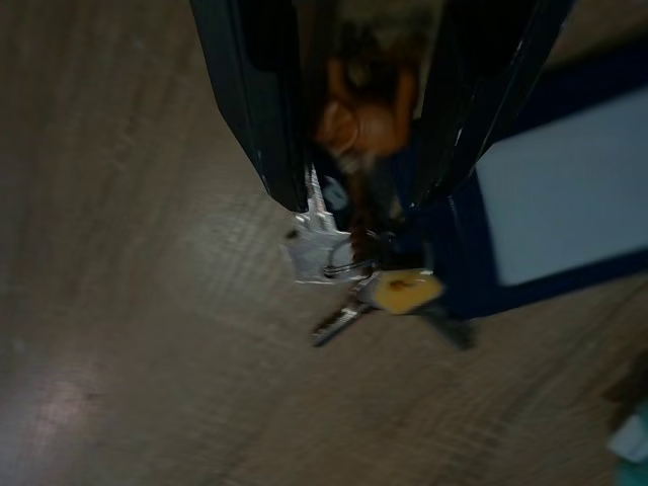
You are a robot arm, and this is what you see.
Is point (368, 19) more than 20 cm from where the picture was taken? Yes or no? No
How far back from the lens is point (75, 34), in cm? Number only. 9.8
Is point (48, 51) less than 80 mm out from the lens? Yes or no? No
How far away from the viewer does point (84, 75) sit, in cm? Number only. 10.3
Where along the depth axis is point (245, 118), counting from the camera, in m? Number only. 0.073
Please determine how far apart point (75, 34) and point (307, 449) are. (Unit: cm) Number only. 17.9
